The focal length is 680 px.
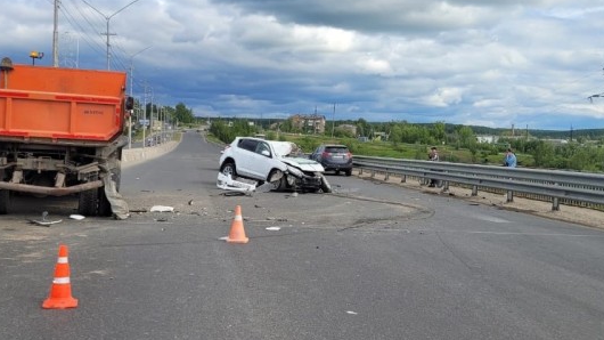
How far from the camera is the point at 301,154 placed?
2656 centimetres

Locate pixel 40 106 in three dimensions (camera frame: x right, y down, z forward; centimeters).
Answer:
(-451, -109, 1169)

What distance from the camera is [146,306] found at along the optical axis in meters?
6.26

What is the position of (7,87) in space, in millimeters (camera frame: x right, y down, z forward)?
(-5996, -1683, 13798)

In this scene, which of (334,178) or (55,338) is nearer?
(55,338)

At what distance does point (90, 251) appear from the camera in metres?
9.19

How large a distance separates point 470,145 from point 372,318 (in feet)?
250

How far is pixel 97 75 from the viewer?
1388 cm

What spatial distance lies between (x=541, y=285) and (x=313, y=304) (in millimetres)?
2913

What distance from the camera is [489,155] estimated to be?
68342 millimetres

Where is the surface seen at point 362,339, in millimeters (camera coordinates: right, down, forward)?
(481, 1335, 5449)

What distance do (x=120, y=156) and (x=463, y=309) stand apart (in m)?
9.65

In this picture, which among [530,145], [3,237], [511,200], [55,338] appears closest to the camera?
[55,338]

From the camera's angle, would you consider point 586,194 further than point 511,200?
No

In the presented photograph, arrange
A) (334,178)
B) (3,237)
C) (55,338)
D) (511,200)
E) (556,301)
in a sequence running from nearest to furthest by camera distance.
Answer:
1. (55,338)
2. (556,301)
3. (3,237)
4. (511,200)
5. (334,178)

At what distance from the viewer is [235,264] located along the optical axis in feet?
27.9

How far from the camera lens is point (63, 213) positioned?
13.4 m

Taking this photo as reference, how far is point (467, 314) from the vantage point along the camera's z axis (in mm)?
6325

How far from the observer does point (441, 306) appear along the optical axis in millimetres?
6609

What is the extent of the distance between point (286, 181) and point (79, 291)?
13.8 metres

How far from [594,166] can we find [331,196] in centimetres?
3814

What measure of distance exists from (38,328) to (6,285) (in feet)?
5.52

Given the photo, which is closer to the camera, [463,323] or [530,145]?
[463,323]
